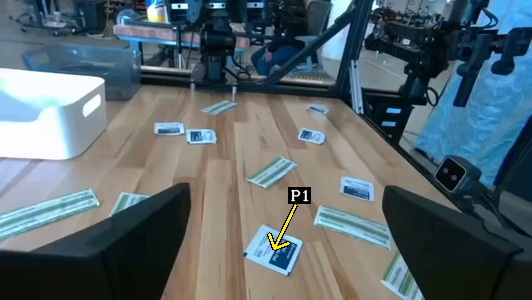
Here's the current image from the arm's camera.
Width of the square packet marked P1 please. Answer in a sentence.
Edge to edge, the square packet marked P1 spans 5.2 centimetres.
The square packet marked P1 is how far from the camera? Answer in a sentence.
Seen from the camera, the square packet marked P1 lies at a depth of 28.5 centimetres.
